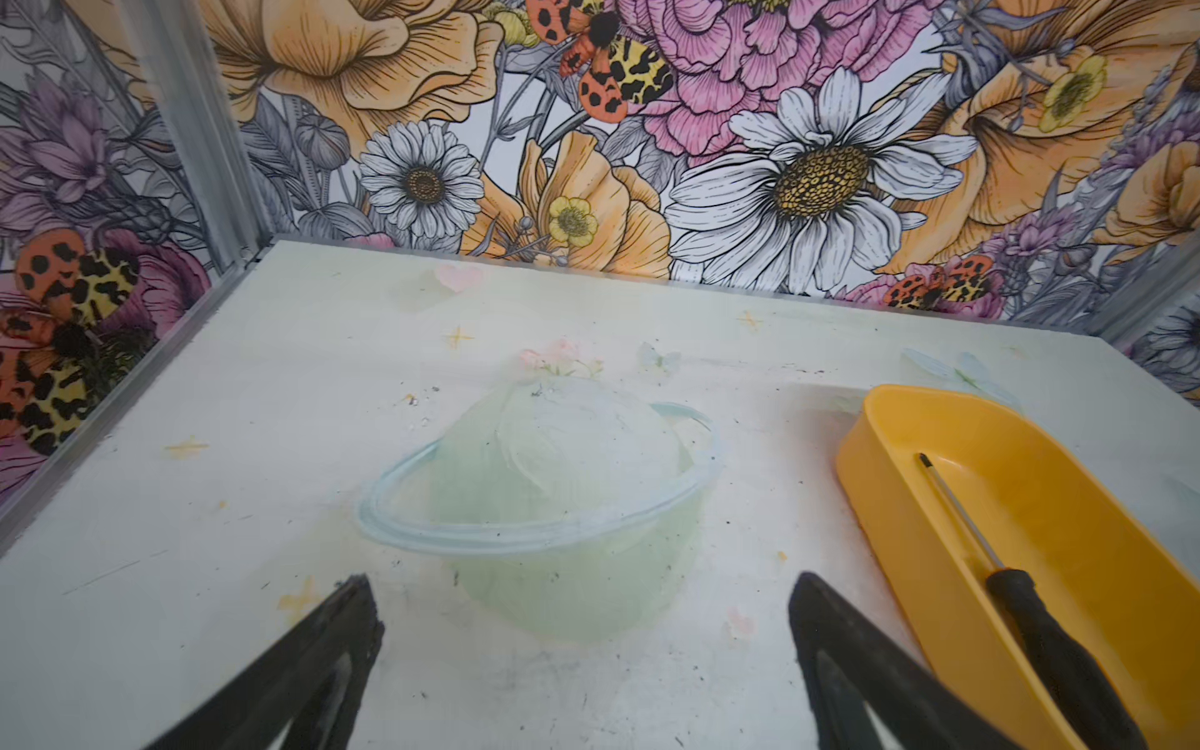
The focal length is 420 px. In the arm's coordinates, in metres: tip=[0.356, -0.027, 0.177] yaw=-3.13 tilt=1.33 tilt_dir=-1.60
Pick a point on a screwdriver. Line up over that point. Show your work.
Screwdriver: at (1069, 670)
Where the gripper would land: below the image
Error right in the image ≈ 0.318 m
Error up in the image ≈ 0.036 m
Image right, in the arm's axes = (cos(yaw), sin(yaw)) = (cos(-3.13), sin(-3.13)) = (-1.000, -0.012)
Image up, in the arm's axes = (-sin(yaw), cos(yaw)) = (0.012, -1.000)
Move = error right × image right + error up × image up = 0.318 × (-1.000, -0.012) + 0.036 × (0.012, -1.000) = (-0.318, -0.040) m
Goal = tip + move = (0.356, -0.027) + (-0.318, -0.040) = (0.038, -0.067) m
Length of the move = √((-0.318)² + (-0.040)²) = 0.321 m
Lined up to begin with (within 0.02 m)? 0.321 ≥ 0.02, so no
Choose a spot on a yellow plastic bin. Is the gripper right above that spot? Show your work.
Yellow plastic bin: at (1002, 490)
Where the gripper would land: below the image
Error right in the image ≈ 0.387 m
Error up in the image ≈ 0.162 m
Image right, in the arm's axes = (cos(yaw), sin(yaw)) = (cos(-3.13), sin(-3.13)) = (-1.000, -0.012)
Image up, in the arm's axes = (-sin(yaw), cos(yaw)) = (0.012, -1.000)
Move = error right × image right + error up × image up = 0.387 × (-1.000, -0.012) + 0.162 × (0.012, -1.000) = (-0.385, -0.167) m
Goal = tip + move = (0.356, -0.027) + (-0.385, -0.167) = (-0.029, -0.194) m
Length of the move = √((-0.385)² + (-0.167)²) = 0.420 m
Lined up (within 0.02 m)? 0.420 ≥ 0.02, so no
